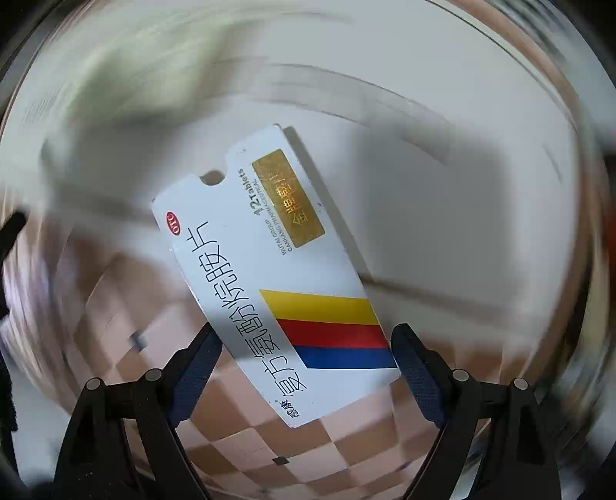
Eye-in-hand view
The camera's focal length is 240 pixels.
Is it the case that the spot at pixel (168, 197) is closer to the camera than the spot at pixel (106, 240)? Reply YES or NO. YES.
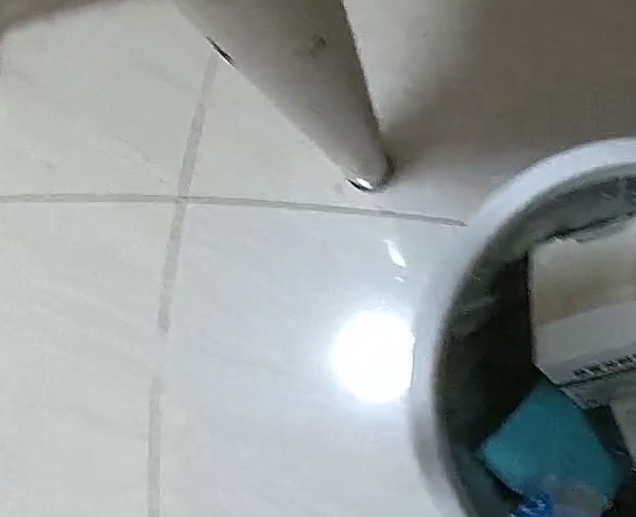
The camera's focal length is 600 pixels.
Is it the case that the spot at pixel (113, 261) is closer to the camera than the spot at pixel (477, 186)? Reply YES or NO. NO.
